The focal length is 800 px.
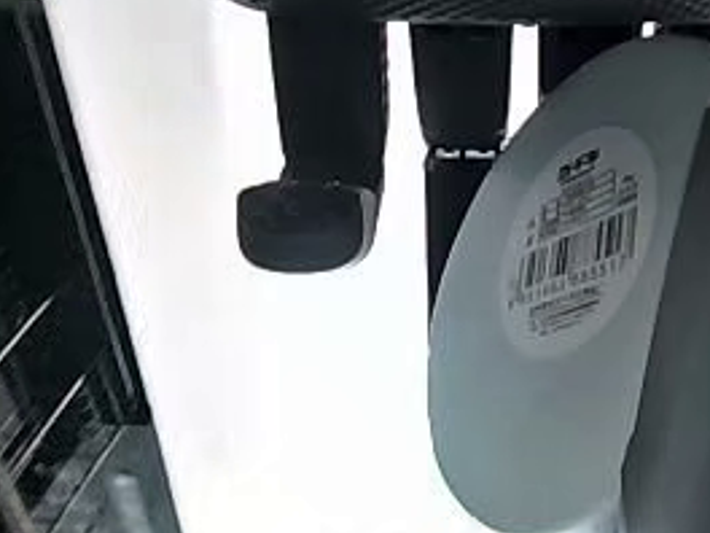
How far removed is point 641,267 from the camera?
8.2 centimetres

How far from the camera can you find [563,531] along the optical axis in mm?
85

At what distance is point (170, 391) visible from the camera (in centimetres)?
27.1

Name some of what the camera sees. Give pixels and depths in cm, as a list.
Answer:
- sticker (560,275): 9.5 cm

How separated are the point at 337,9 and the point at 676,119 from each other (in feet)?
0.141

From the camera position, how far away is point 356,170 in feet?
0.433

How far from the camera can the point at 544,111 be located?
10.6cm

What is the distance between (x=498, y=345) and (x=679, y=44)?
0.044 meters

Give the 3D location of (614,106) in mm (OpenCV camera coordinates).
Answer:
(31, -19, 93)

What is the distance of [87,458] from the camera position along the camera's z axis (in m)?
0.430

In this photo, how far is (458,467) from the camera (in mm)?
108

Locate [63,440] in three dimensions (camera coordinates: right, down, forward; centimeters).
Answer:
(-13.2, 8.1, 41.8)

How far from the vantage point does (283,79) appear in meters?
0.129
